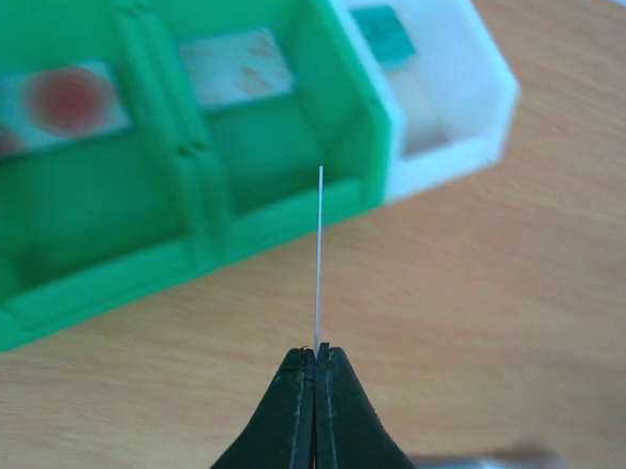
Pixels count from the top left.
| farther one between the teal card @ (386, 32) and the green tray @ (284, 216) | The teal card |
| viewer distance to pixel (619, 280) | 15.5 inches |
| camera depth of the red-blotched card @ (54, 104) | 10.6 inches |
